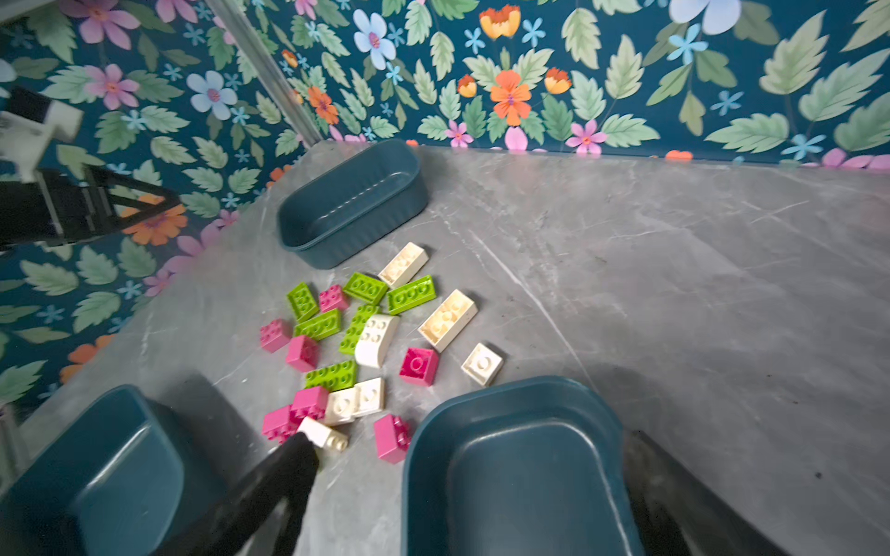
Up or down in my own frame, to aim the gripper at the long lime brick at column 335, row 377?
down
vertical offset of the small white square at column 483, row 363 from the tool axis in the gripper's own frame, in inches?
5.6 down
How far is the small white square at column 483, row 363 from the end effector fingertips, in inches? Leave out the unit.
9.3
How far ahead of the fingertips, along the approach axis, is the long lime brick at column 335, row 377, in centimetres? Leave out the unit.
21.8
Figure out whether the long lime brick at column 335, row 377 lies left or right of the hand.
left
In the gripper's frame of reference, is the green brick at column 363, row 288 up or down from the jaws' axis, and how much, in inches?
5.4 down
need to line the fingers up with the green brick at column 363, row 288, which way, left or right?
left
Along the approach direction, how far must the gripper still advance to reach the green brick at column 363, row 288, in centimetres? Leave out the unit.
32.6
